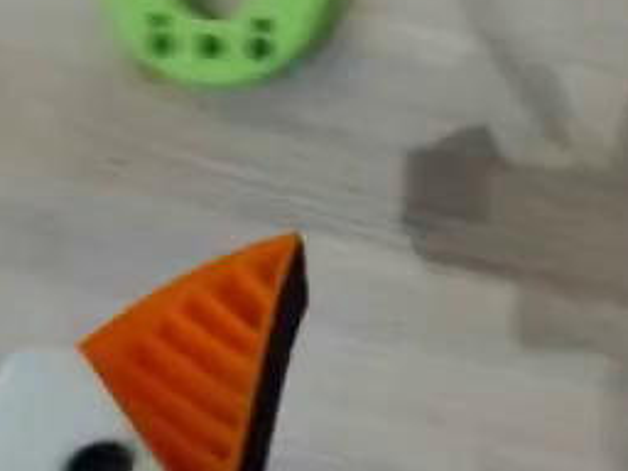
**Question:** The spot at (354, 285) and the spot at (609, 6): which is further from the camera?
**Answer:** the spot at (354, 285)

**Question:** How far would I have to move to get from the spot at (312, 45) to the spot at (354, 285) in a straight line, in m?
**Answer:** 0.098 metres

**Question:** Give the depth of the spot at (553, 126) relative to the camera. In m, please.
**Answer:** 0.339 metres

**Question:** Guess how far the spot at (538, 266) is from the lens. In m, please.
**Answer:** 0.352 metres

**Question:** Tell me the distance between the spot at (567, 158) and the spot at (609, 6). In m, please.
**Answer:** 0.060 metres

